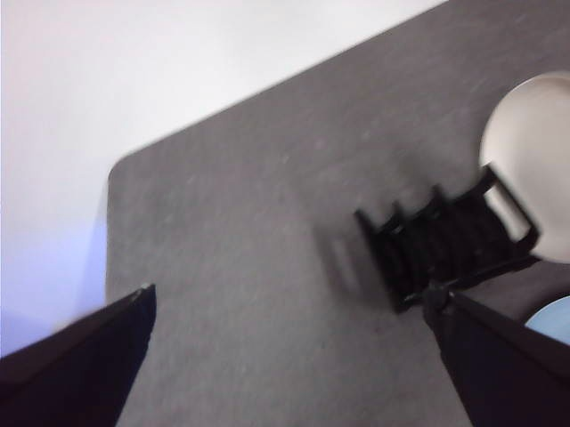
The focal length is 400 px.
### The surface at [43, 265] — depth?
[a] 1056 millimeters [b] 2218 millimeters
a

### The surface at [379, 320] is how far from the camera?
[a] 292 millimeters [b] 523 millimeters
b

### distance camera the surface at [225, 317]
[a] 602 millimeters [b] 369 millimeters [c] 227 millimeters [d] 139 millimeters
a

